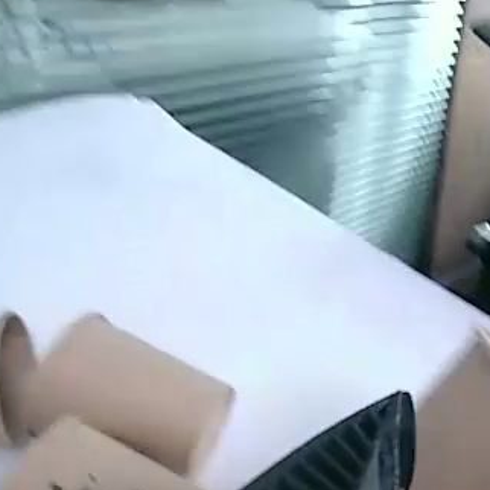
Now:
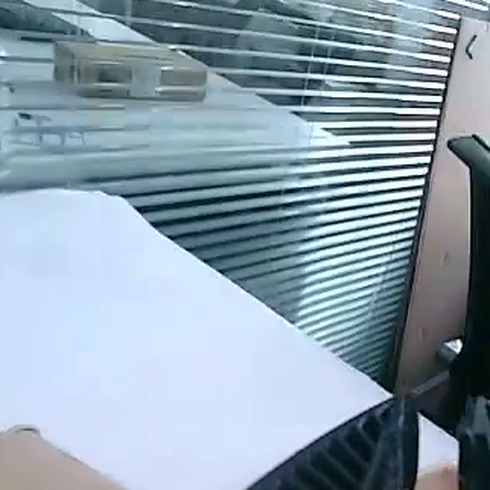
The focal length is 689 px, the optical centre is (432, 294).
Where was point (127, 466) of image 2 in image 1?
[187, 351]
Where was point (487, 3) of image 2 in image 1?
out of view
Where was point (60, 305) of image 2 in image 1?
[108, 208]
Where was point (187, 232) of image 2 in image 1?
[219, 132]
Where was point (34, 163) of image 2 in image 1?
[65, 72]
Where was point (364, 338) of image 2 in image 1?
[398, 233]
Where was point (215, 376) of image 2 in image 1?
[258, 269]
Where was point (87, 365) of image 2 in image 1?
[140, 263]
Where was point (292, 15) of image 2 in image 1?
out of view
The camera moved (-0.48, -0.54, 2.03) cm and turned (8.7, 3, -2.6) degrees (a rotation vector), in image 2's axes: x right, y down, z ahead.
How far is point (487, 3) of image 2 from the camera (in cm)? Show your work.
Same point in image 1: out of view, so can't triangulate
Depth by eye ≈ 122.4 cm
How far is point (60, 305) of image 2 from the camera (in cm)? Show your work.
Same point in image 1: (108, 208)
Lens distortion: small
With the camera's turn undone = (108, 208) rotated by (-8.7, -3, 2.6) degrees = (68, 297)
Parallax in x = 68 - 60 = 8 px, too small to triangulate
Depth by eye ≈ 52.1 cm
